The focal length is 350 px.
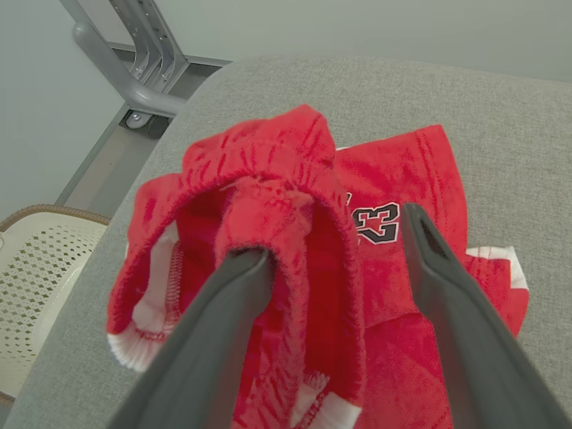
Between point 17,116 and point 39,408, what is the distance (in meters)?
0.515

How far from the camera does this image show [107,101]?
72.4 cm

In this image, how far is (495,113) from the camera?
0.219m

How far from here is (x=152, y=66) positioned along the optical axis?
0.797 metres

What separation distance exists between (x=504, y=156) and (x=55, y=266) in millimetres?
727

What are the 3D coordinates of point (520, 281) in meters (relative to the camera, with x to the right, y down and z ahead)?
(0.117, 0.034, 0.159)

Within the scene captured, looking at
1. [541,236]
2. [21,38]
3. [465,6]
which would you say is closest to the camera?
[541,236]

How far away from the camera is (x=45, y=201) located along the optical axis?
656 mm

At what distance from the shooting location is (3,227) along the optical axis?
58.1cm

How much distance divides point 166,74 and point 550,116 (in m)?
0.809

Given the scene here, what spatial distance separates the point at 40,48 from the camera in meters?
0.555

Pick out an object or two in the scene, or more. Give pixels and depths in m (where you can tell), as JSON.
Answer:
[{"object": "crumpled red garment", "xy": [303, 248]}, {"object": "cream laundry basket", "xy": [1, 291], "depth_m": 0.595}]

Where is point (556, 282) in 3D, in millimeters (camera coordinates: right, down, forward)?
(141, 36, 163)

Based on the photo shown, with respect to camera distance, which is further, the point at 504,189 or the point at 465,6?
the point at 465,6

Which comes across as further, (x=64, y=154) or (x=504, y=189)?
(x=64, y=154)

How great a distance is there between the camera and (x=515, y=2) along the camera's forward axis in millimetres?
391

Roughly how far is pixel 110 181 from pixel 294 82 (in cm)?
65.6

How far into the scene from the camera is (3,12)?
488 mm
